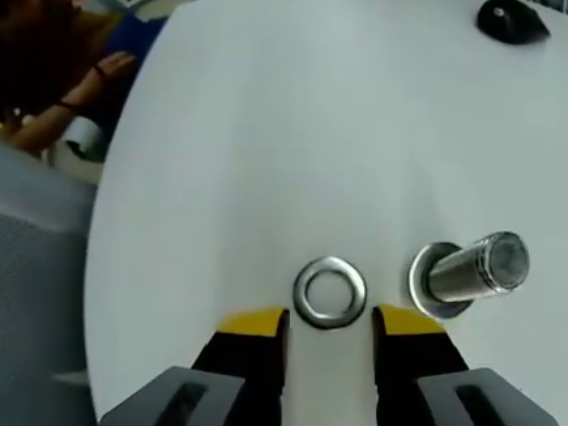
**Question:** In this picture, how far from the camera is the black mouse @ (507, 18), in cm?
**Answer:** 18.3

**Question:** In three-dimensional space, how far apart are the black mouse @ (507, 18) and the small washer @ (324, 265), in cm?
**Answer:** 27.0

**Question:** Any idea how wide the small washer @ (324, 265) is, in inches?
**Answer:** 1.4

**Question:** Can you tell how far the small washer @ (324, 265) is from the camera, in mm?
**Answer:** 133

